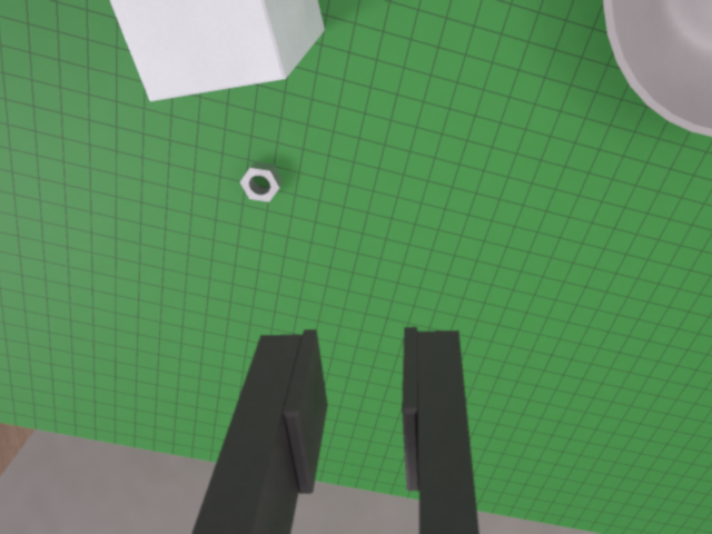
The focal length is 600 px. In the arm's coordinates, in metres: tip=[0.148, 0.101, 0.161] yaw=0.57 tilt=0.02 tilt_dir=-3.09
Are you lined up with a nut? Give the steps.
Nut: pixel (255, 188)
Where the gripper would land: (405, 68)
Gap right in the image ≈ -0.075 m
Gap up in the image ≈ -0.054 m
Image right, in the arm's axes = (cos(yaw), sin(yaw)) = (cos(0.57), sin(0.57)) = (0.842, 0.540)
Image up, in the arm's axes = (-sin(yaw), cos(yaw)) = (-0.540, 0.842)
Move = gap right × image right + gap up × image up = -0.075 × (0.842, 0.540) + (-0.054) × (-0.540, 0.842) = (-0.034, -0.086) m
Target = tip + move = (0.148, 0.101) + (-0.034, -0.086) = (0.114, 0.015) m
Length of the move = √((-0.034)² + (-0.086)²) = 0.092 m
Lined up (within 0.02 m)? 0.092 ≥ 0.02, so no
